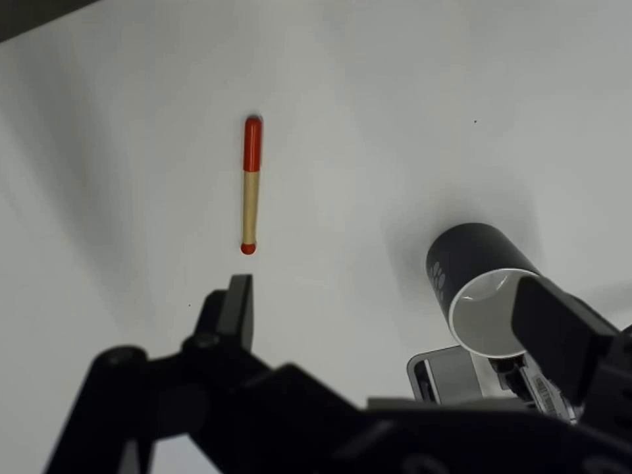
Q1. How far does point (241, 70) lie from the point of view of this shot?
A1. 418 millimeters

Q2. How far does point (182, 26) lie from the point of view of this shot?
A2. 407 millimeters

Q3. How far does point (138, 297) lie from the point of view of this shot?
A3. 519 millimeters

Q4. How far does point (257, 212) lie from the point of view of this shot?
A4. 461 millimeters

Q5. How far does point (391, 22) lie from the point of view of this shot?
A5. 397 millimeters

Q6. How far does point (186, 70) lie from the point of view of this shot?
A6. 421 millimeters

